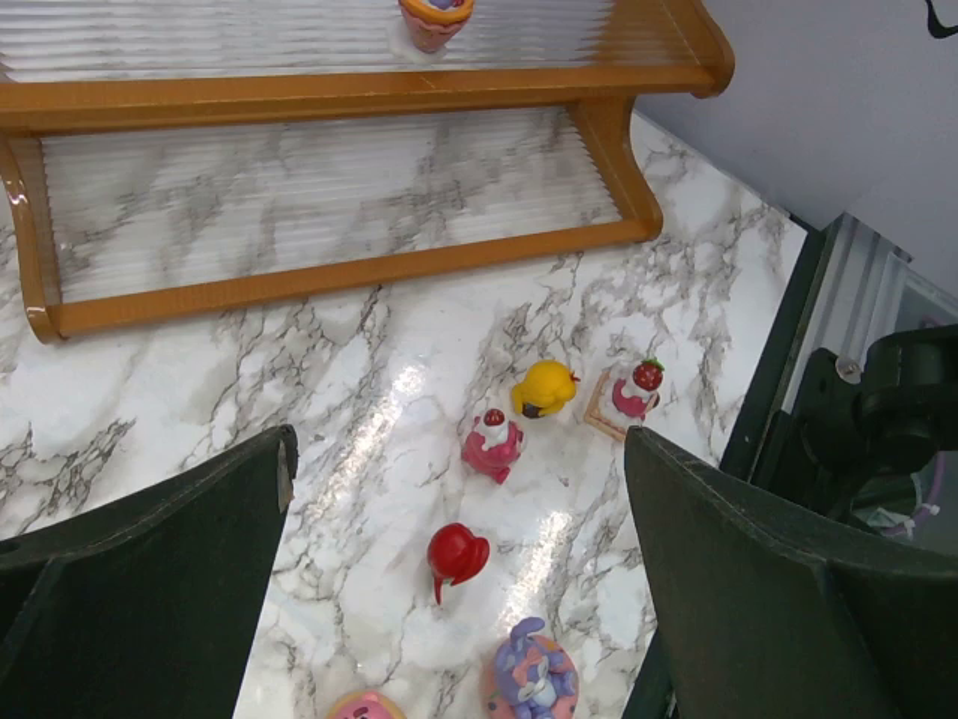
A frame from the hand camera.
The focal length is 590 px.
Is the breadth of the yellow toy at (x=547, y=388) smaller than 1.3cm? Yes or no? No.
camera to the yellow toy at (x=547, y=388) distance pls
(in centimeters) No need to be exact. 42cm.
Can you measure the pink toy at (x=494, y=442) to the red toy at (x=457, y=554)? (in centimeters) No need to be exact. 7cm.
